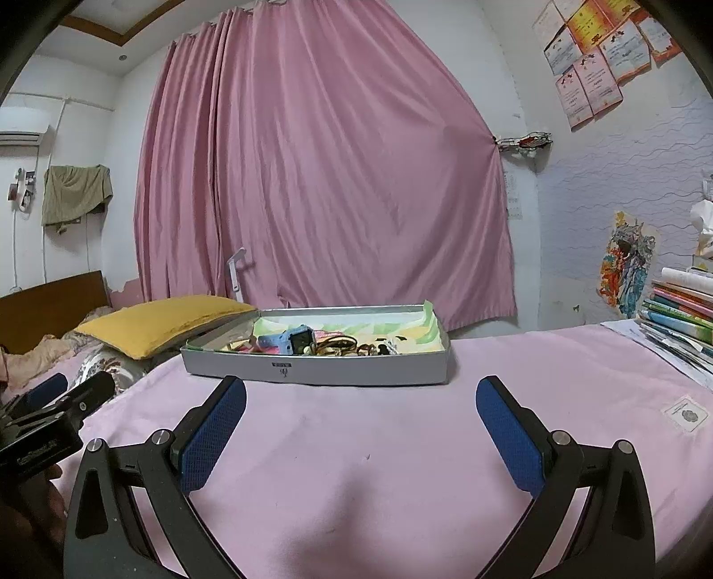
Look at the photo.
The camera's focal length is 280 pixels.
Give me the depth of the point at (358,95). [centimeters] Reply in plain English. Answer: The depth of the point at (358,95) is 118.9 cm.
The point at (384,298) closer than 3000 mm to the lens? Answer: Yes.
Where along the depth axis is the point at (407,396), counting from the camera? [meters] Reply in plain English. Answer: The camera sees the point at (407,396) at a depth of 0.261 m.
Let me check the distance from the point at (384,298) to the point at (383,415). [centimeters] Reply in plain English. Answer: Between the point at (384,298) and the point at (383,415), the distance is 120.3 cm.
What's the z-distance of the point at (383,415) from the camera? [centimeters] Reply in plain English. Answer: From the viewpoint of this photo, the point at (383,415) is 23.3 cm away.
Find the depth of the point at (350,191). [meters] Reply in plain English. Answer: The point at (350,191) lies at roughly 1.330 m from the camera.
